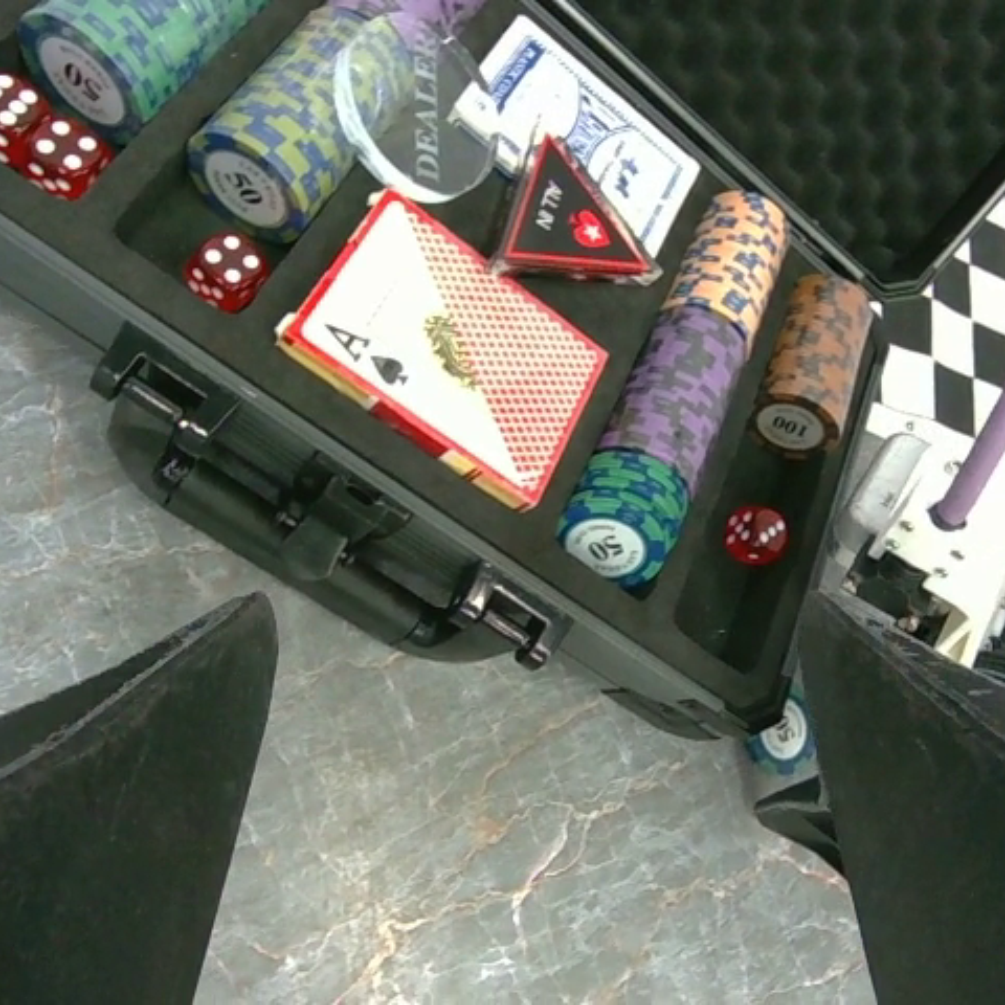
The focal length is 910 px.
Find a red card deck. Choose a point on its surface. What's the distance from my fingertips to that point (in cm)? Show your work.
Where the fingertips would meet: at (536, 619), depth ~ 14.9 cm
Red card deck: at (426, 333), depth ~ 27.6 cm
Forward = object depth - fingertip depth = 27.6 - 14.9 = 12.7 cm
Right of the fingertips ~ -3.5 cm
Down from the fingertips ~ -7.1 cm
Straight-line distance = sqrt(forward**2 + right**2 + down**2) = sqrt(12.7**2 + (-3.5)**2 + (-7.1)**2) = 15.0 cm
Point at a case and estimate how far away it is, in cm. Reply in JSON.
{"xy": [869, 109], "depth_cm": 40.0}
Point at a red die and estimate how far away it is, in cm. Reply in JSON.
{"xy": [229, 266], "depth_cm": 26.4}
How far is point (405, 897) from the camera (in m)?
0.310
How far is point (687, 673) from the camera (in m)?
0.304
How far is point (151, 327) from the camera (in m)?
0.244
